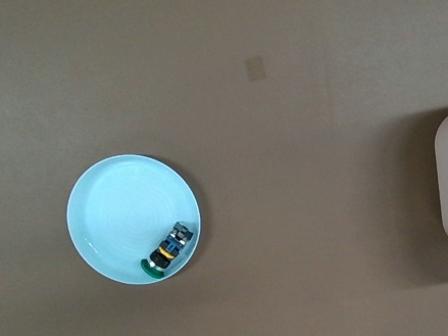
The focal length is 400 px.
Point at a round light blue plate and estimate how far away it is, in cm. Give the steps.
Pixel: (126, 203)
Edge pixels: (67, 220), (199, 220)
Size in pixels = 199 − 67 = 132 px
Actual size ≈ 18.7 cm
Depth = focal length × actual size ÷ size in pixels = 400 × 18.7 ÷ 132 = 56.7 cm
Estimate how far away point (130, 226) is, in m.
0.571
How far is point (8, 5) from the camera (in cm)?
51.0
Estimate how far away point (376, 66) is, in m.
0.534
